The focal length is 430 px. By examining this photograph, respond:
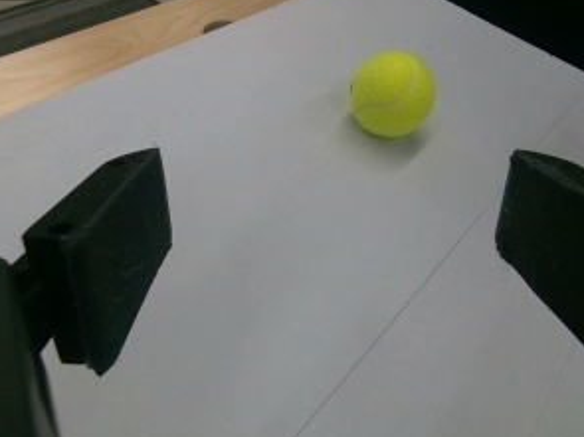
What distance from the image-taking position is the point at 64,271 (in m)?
0.070

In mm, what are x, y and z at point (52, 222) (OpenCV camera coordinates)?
(-40, 1, 73)

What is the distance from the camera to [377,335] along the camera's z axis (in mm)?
249

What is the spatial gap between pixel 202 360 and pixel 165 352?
0.066 ft

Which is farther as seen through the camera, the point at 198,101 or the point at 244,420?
the point at 198,101

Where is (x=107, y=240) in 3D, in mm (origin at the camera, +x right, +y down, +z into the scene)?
(-33, 4, 78)

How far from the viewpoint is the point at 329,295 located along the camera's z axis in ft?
0.857

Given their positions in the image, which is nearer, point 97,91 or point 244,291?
point 244,291

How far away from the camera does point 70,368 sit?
0.718 feet

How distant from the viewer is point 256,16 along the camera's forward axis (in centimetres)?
44.4

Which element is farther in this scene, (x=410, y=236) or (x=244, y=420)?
(x=410, y=236)

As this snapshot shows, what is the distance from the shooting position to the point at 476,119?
0.386m

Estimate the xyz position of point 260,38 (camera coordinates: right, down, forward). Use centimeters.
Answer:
(-3.1, -17.7, 42.0)

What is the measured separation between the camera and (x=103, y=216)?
0.076m

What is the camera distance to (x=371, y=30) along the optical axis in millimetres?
456

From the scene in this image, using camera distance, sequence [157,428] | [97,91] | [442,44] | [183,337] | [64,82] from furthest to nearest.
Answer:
[442,44], [64,82], [97,91], [183,337], [157,428]

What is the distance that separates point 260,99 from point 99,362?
312 mm

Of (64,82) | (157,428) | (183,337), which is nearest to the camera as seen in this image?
(157,428)

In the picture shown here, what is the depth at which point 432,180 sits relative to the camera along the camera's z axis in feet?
1.086

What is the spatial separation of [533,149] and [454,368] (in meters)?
0.230

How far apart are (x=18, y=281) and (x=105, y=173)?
2.7cm

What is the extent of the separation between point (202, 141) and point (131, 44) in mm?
178

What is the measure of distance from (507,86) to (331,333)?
0.336 meters
